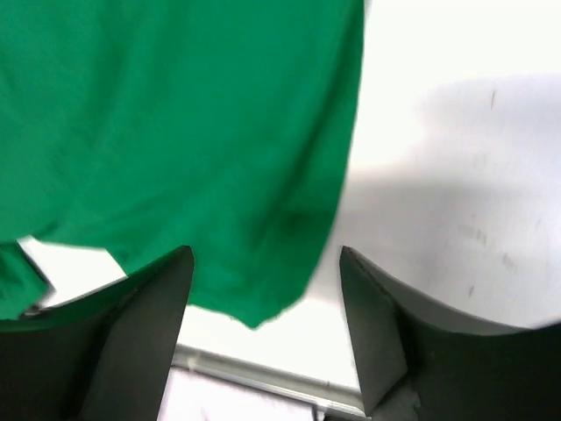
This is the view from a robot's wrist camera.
Where along the depth axis is the spot at x=460, y=90, counting from the camera? Answer in a sentence. The depth of the spot at x=460, y=90 is 14.8 centimetres.
How much distance separates the camera from the spot at x=339, y=326? Answer in a sentence. The distance from the camera to the spot at x=339, y=326 is 23.7 centimetres.
Compute the depth of the spot at x=224, y=85 in camera coordinates. Answer in a sentence. From the lens, the spot at x=224, y=85 is about 17.3 centimetres away.
depth of the spot at x=173, y=196
Answer in a sentence. The spot at x=173, y=196 appears at a camera distance of 21.4 centimetres.
Give me the direct distance from the spot at x=95, y=214 to the spot at x=25, y=257. Answer in a sentence. Measured in 3D, the distance from the spot at x=95, y=214 to the spot at x=25, y=257 is 17.1 centimetres.
Tell me which of the spot at x=510, y=143 and the spot at x=95, y=214 is more distant from the lens. Answer in a sentence. Comparing the spot at x=95, y=214 and the spot at x=510, y=143, the more distant object is the spot at x=95, y=214.
How far does the spot at x=339, y=326 sit from the spot at x=510, y=143? Answer in a sentence. The real-world distance between the spot at x=510, y=143 and the spot at x=339, y=326 is approximately 15.2 centimetres.
